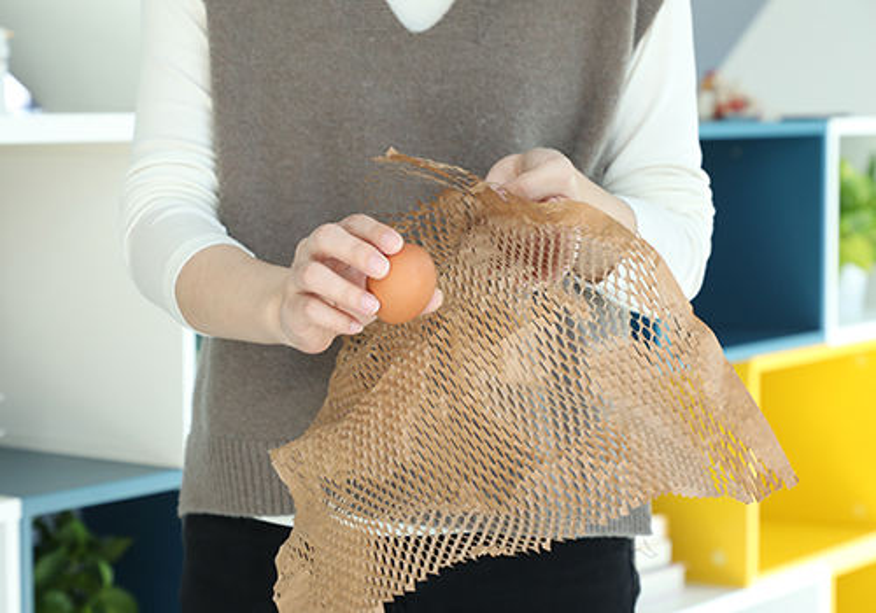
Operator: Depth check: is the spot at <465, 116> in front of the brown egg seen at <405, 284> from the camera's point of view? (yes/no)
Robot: no
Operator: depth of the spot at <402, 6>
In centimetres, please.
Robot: 125.3 cm or so.
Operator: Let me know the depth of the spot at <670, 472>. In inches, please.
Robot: I'd say 38.2 in.
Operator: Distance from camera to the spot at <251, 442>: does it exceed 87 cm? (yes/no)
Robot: yes
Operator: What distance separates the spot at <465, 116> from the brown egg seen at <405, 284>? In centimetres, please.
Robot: The distance is about 29.0 cm.
